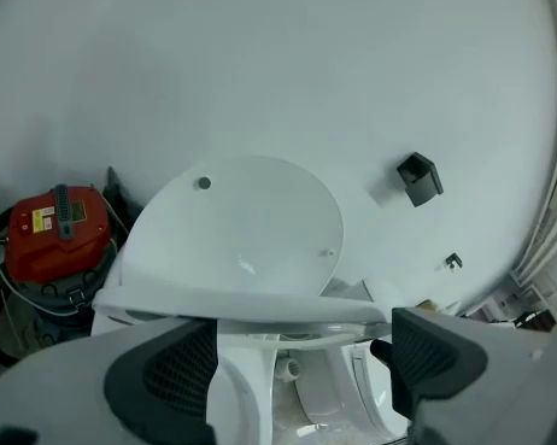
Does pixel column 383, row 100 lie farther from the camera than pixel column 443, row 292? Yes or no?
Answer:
no
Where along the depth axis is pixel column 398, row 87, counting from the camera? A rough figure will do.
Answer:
41 cm
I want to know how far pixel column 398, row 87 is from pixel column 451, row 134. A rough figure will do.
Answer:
34 cm
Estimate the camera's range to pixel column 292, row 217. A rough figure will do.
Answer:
29 cm
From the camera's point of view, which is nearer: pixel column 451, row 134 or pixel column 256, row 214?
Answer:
pixel column 256, row 214
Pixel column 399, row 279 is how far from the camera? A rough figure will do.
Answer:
117 cm
